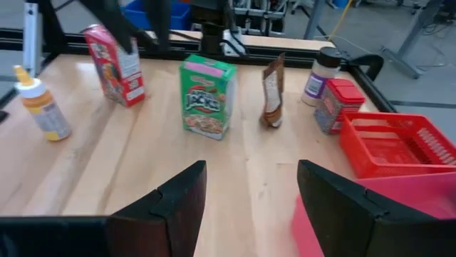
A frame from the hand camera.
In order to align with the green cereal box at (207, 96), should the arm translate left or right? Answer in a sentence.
To line up with the green cereal box, the gripper must shift left.
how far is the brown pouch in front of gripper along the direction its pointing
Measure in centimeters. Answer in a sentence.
The axial distance from the jaws to the brown pouch is 27.4 centimetres.
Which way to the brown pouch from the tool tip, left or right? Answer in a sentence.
The brown pouch lies to the gripper's right.
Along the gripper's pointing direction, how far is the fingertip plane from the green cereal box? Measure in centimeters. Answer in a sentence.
The fingertips would draw level with the green cereal box after a forward move of 23.6 centimetres.
